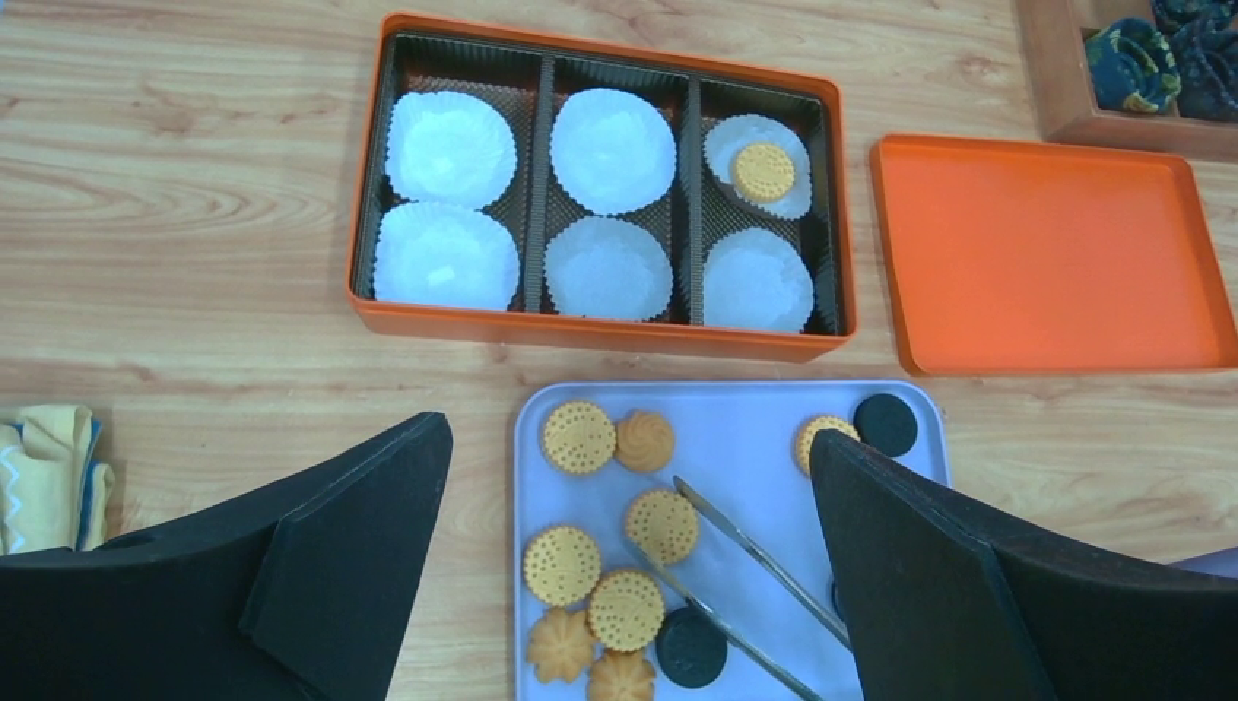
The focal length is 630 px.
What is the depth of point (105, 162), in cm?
39.7
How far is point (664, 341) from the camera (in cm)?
41.0
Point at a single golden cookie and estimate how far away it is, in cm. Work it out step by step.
Location: (762, 170)
Edge pixels: (740, 151), (785, 195)
Span in the image = √((785 − 740)² + (195 − 151)²) = 63 px
Actual span ≈ 4.6 cm
Distance from the camera = focal length × actual span / span in the image = 630 × 4.6 / 63 = 46.0 cm
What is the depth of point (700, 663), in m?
0.39
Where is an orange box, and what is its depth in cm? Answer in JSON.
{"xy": [583, 332], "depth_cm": 39.3}
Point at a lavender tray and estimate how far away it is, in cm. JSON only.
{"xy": [745, 446], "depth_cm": 43.5}
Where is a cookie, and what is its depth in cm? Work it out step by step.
Location: (580, 435)
Edge pixels: (540, 438), (615, 438)
Span in the image = 615 − 540 = 75 px
Actual span ≈ 4.8 cm
Distance from the camera = focal length × actual span / span in the image = 630 × 4.8 / 75 = 40.3 cm
